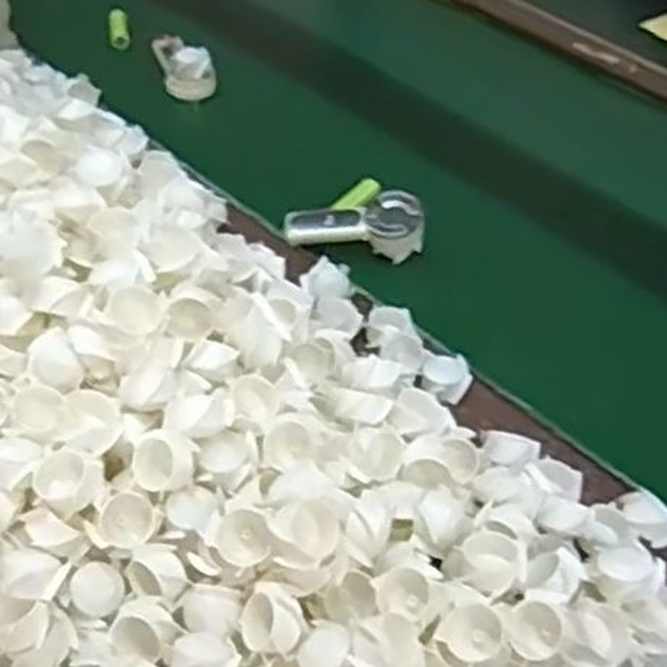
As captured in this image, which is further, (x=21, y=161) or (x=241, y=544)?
(x=21, y=161)

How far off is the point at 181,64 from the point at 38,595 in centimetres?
52.8

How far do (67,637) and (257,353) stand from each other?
0.534 ft

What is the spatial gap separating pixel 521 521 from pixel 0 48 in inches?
24.44

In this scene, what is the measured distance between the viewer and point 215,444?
0.429 m

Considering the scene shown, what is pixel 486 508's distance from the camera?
17.64 inches

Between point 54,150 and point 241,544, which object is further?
point 54,150

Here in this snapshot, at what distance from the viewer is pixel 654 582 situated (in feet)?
1.348

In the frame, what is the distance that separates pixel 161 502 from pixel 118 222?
0.501 ft

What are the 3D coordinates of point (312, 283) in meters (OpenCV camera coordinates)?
(-0.013, -0.030, 0.595)

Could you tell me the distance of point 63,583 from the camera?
395 millimetres

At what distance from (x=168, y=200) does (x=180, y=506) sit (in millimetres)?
203

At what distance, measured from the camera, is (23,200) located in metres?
0.503

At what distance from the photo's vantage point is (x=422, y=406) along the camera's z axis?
0.482m

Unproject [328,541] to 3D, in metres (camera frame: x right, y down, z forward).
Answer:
(-0.002, 0.088, 0.385)

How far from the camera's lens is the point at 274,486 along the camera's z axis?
16.05 inches

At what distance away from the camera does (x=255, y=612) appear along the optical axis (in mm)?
386

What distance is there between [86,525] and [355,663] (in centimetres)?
13.5

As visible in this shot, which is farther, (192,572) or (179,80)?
(179,80)

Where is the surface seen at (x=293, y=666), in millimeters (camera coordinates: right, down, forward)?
(-17, 138, 374)

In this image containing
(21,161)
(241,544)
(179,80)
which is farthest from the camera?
(179,80)

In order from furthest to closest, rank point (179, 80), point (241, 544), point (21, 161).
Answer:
point (179, 80)
point (21, 161)
point (241, 544)

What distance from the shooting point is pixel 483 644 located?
1.247 feet
